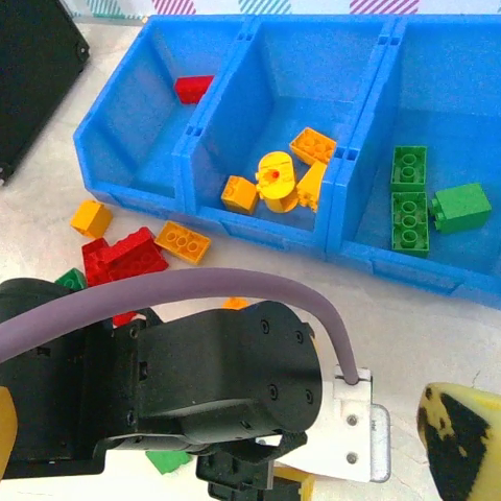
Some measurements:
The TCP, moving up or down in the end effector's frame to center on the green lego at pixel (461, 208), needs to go 2.2 inches down.
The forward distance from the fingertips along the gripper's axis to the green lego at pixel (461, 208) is 11.3 inches.
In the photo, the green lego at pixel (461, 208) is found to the right of the gripper.
